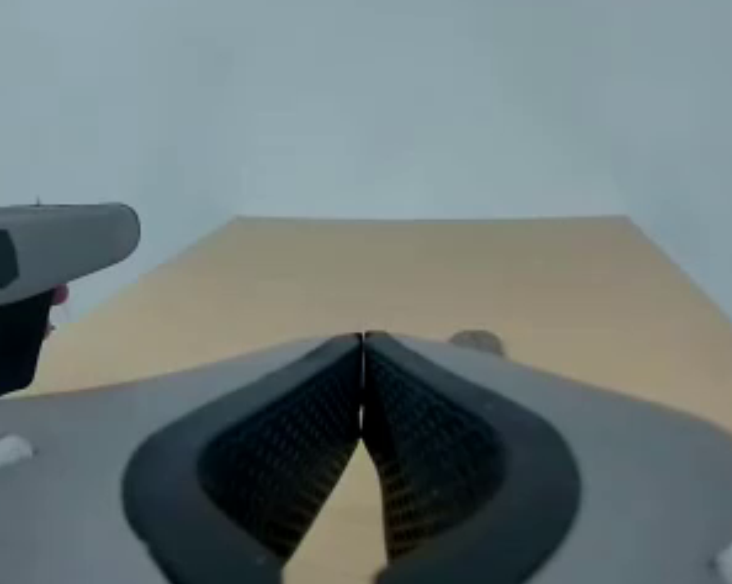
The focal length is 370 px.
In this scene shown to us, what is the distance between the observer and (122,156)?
102.1 cm

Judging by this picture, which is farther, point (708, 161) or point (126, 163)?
point (126, 163)

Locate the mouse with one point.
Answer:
(476, 341)

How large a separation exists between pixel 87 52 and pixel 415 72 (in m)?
1.07

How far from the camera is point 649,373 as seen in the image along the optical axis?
16.28 inches

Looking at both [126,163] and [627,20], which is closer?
[627,20]

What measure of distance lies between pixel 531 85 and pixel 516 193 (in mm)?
249

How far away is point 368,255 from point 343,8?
0.56 meters

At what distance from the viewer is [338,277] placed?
27.57 inches

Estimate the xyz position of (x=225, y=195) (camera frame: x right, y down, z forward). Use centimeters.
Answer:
(-39.6, -25.1, 98.8)

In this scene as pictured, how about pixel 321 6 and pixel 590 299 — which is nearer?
pixel 590 299

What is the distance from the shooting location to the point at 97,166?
1.07 m

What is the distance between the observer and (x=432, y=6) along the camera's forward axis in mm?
623

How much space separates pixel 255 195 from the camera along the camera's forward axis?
0.96 meters

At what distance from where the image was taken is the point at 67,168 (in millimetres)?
1119

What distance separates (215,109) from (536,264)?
2.815 feet

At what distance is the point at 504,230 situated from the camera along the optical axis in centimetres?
79.3

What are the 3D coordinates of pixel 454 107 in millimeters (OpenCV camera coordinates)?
(199, -394, 732)
